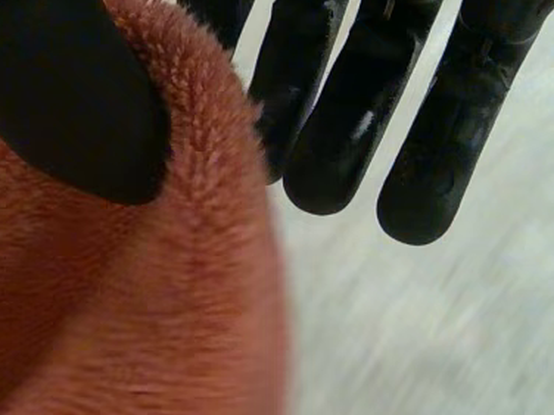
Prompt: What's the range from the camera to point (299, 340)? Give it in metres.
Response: 0.572 metres

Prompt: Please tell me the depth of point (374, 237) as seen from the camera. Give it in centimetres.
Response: 61.6 centimetres

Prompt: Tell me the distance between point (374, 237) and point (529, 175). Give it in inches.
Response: 7.3 inches

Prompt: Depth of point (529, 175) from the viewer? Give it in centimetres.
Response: 64.9 centimetres

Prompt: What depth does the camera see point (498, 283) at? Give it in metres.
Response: 0.600 metres

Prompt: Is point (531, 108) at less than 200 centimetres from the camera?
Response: Yes

